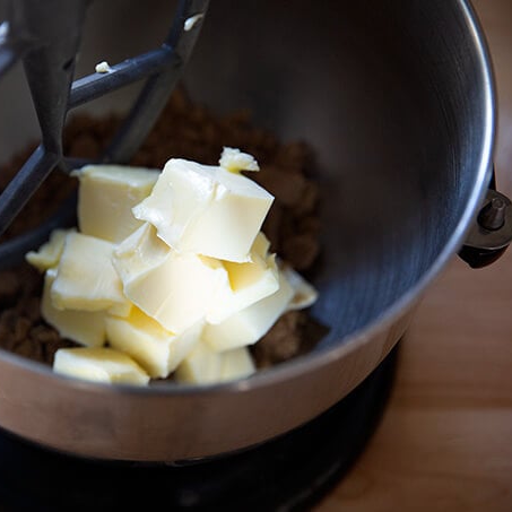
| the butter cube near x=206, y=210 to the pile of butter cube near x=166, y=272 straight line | 0.026 m |
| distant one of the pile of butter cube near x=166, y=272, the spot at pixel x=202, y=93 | the spot at pixel x=202, y=93 |
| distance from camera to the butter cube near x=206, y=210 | 0.421 m |
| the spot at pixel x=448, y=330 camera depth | 0.472 m |
